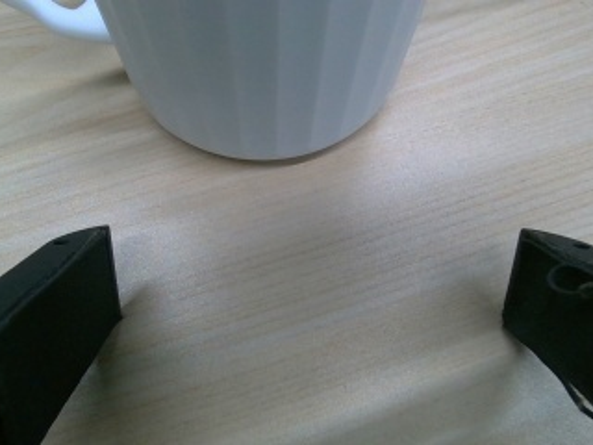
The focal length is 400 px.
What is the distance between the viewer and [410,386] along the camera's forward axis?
93mm

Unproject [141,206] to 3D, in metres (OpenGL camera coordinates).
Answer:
(-0.043, 0.004, -0.110)

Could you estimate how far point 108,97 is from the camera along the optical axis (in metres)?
0.13

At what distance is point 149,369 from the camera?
9.2cm

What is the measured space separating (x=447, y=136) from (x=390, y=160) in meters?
0.02

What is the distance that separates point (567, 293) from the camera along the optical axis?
7.1cm

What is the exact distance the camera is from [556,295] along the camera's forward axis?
0.07 meters

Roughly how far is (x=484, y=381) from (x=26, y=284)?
96 millimetres

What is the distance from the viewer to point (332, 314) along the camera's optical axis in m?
0.10

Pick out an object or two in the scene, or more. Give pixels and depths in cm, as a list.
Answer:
- white mug (260, 69): 8.4 cm

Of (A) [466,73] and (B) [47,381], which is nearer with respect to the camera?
(B) [47,381]

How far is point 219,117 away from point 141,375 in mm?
64

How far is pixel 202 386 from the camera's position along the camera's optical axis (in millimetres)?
91

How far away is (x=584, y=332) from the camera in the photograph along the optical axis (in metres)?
0.07

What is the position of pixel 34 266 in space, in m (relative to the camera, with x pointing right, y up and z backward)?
(-0.045, -0.008, -0.067)

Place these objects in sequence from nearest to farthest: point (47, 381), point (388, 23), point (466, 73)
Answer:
point (47, 381), point (388, 23), point (466, 73)

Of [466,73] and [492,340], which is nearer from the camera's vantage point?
[492,340]

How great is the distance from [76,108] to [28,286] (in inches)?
3.30
